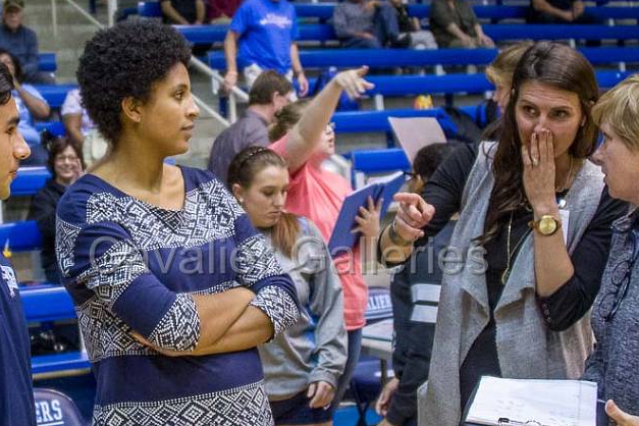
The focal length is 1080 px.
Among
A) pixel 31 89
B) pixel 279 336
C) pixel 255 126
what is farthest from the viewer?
pixel 31 89

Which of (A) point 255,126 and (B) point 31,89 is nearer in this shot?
(A) point 255,126

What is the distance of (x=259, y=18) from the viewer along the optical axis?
842cm

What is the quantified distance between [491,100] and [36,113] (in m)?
3.05

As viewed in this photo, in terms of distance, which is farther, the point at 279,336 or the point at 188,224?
the point at 279,336

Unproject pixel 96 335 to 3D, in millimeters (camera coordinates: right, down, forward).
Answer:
(-398, 219, 1915)

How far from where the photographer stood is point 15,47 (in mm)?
8139

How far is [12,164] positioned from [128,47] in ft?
1.00

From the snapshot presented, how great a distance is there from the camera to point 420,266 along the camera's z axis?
3207 mm

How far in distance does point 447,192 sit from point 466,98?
7.73 meters

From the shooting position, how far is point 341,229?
328 cm

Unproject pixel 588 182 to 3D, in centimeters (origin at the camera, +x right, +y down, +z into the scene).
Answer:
(56, -6, 228)

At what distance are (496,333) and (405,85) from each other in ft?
23.9

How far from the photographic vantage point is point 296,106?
14.1 ft

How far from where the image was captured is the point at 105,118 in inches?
78.2

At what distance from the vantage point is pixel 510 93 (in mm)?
2398

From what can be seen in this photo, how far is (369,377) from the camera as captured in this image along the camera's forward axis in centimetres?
500

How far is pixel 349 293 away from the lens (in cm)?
381

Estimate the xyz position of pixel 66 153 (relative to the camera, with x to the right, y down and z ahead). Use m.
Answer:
(-1.46, -0.34, 6.22)

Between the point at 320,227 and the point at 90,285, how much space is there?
7.08ft

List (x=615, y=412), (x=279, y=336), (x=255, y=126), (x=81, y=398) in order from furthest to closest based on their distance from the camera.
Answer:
1. (x=81, y=398)
2. (x=255, y=126)
3. (x=279, y=336)
4. (x=615, y=412)

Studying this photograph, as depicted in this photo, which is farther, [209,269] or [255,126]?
[255,126]

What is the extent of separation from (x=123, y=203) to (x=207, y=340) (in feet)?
0.95
